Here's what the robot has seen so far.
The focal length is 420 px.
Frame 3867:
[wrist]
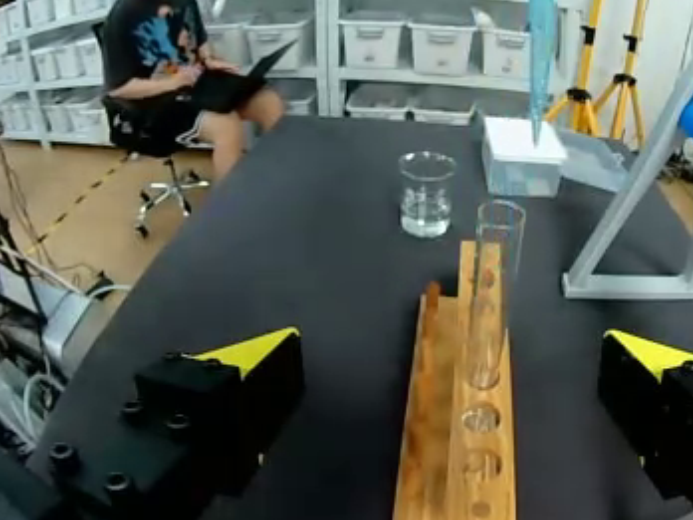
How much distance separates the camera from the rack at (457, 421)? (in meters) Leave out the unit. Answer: 0.221
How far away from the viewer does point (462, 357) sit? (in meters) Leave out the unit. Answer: 0.253
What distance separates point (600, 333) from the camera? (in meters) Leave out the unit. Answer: 0.344
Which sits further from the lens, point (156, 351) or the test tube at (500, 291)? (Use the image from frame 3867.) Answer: point (156, 351)
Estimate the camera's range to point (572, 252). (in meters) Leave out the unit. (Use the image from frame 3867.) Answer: 0.440
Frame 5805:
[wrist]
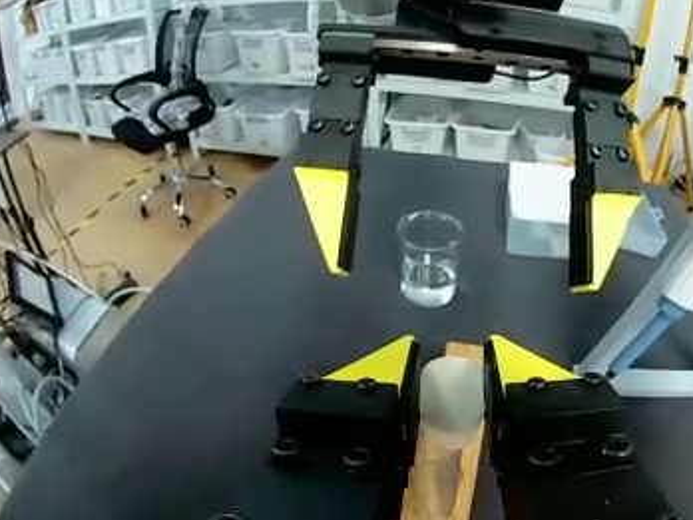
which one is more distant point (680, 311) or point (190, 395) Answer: point (190, 395)
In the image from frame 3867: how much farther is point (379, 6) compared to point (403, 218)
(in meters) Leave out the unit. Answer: 1.360
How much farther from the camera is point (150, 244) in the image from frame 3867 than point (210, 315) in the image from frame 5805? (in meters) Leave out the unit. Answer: 1.323
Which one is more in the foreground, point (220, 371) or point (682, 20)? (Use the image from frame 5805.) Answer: point (220, 371)
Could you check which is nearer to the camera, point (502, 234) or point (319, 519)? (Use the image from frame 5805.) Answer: point (319, 519)
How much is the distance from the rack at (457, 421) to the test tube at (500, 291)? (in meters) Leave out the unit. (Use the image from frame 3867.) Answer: 0.085
